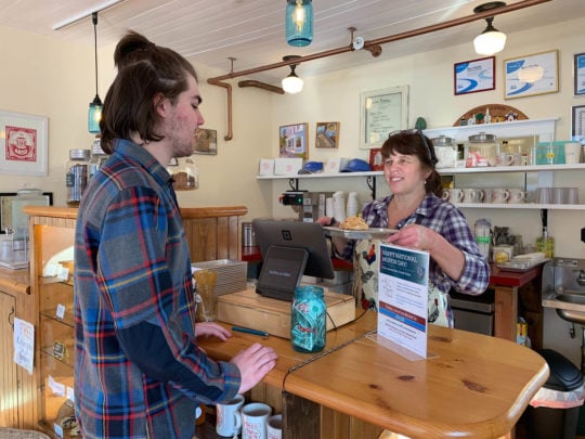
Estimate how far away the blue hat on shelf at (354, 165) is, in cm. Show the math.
Opposite edges: (341, 169), (371, 169)
Actual span ≈ 27.1 cm
Span in the image = 371 - 341 = 30 px
Focal length ≈ 440 px
Distance = focal length · actual span / span in the image = 440 · 27.1 / 30 = 397.5 cm
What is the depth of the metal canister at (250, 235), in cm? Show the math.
Opposite edges: (247, 221), (249, 247)
Actual span ≈ 24.1 cm
Span in the image = √((249 - 247)² + (247 - 221)²) = 26 px
Distance = focal length · actual span / span in the image = 440 · 24.1 / 26 = 407.8 cm
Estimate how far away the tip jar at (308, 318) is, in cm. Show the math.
Opposite edges: (308, 284), (308, 353)
Actual span ≈ 16.2 cm
Span in the image = 353 - 284 = 69 px
Distance = focal length · actual span / span in the image = 440 · 16.2 / 69 = 103.3 cm
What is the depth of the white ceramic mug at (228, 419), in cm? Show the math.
Opposite edges: (239, 394), (233, 438)
Actual span ≈ 15.5 cm
Span in the image = √((239 - 233)² + (438 - 394)²) = 44 px
Distance = focal length · actual span / span in the image = 440 · 15.5 / 44 = 155.0 cm
